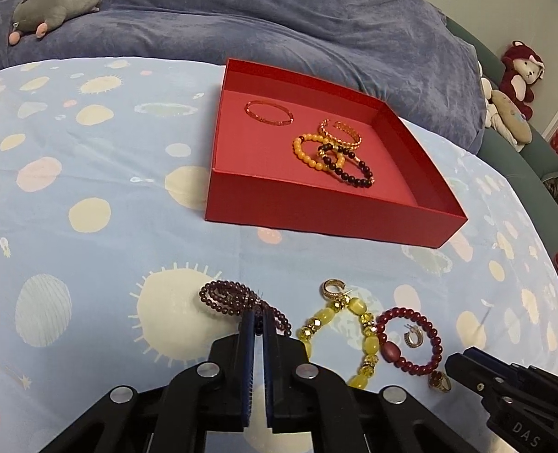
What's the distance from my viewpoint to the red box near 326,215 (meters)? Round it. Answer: 0.21
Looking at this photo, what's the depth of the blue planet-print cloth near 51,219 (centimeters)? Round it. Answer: 16
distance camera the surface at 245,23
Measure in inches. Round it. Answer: 33
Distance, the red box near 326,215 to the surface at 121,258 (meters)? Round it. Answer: 0.15
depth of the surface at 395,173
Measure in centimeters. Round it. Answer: 34
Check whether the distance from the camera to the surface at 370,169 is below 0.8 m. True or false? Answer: True
